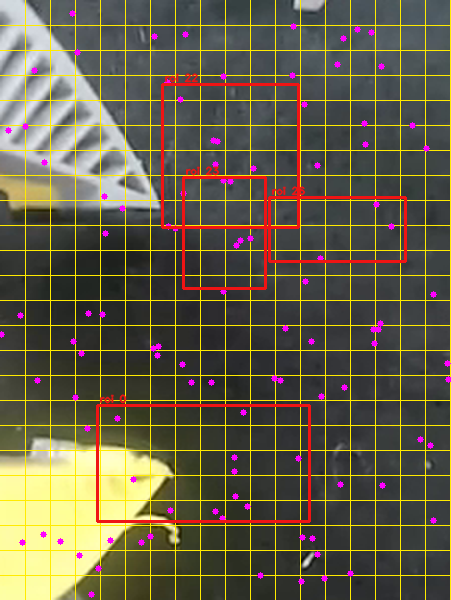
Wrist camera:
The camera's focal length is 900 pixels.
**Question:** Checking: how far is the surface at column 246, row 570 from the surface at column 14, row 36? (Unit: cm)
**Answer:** ~7.3 cm

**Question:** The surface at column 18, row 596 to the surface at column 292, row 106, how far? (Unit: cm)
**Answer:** ~7.2 cm

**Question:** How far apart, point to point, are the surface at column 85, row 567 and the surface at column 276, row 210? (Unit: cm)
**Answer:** ~5.3 cm

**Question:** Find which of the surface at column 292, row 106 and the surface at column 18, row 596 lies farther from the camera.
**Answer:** The surface at column 292, row 106

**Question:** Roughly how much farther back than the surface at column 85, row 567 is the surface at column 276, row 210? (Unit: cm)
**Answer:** ~2.0 cm

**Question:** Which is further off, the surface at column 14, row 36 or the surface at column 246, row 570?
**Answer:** The surface at column 246, row 570

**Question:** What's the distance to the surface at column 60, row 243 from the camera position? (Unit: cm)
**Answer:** ~13.0 cm

